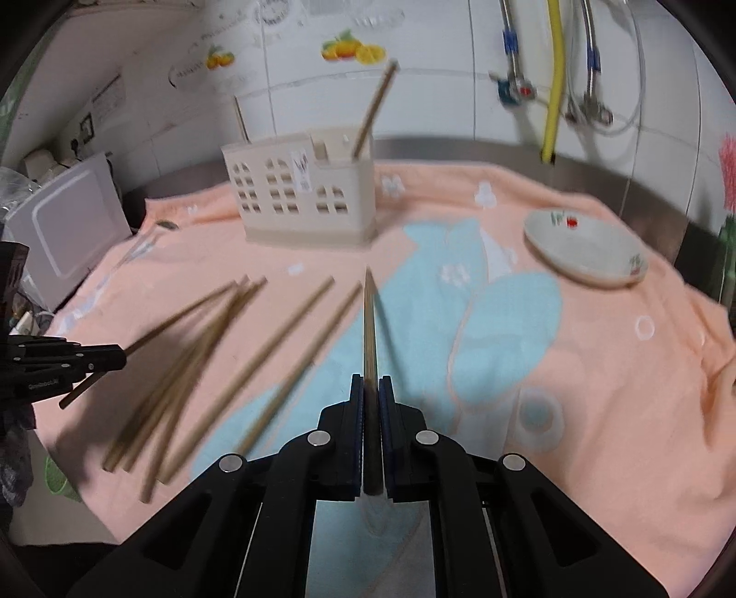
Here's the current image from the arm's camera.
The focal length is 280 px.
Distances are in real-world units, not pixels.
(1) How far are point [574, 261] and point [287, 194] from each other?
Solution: 35.9 cm
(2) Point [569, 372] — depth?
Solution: 17.4 cm
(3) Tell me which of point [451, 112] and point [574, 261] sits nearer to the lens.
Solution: point [574, 261]
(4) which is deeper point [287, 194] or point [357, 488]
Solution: point [287, 194]
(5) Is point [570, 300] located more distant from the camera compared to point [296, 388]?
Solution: yes
